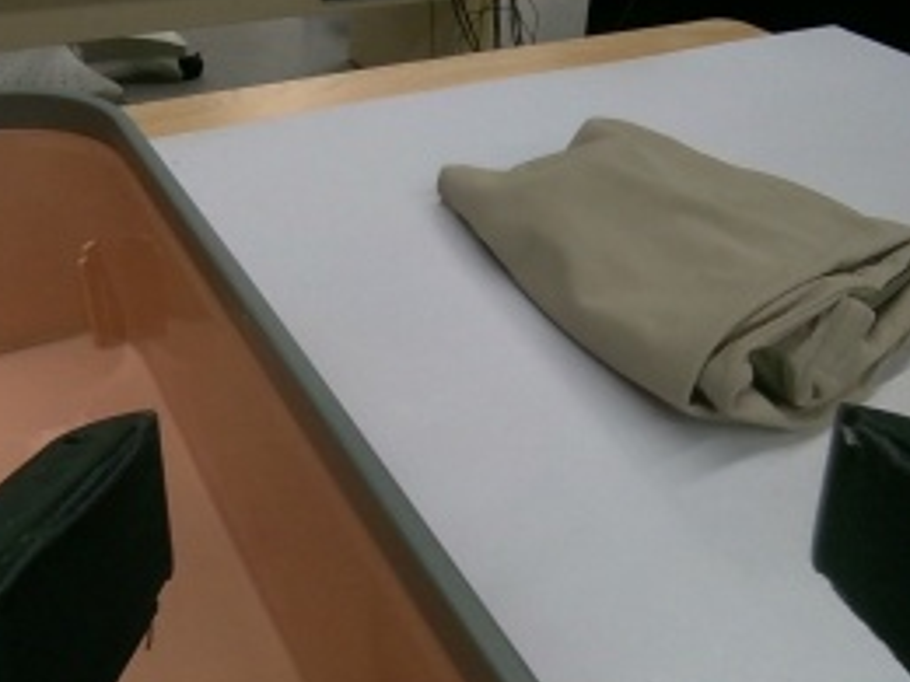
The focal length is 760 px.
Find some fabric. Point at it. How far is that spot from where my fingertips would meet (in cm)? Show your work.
Where the fingertips would meet: at (474, 449), depth ≈ 11.4 cm
Fabric: at (736, 288), depth ≈ 26.6 cm
Ahead = object depth − fingertip depth = 26.6 − 11.4 = 15.2 cm
Right of the fingertips ≈ 10.5 cm
Down from the fingertips ≈ -4.6 cm
Straight-line distance = √(ahead² + right² + down²) = √(15.2² + 10.5² + (-4.6)²) = 19.0 cm
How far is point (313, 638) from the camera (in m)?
0.169
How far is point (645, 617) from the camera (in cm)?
20.8
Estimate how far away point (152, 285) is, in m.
0.227
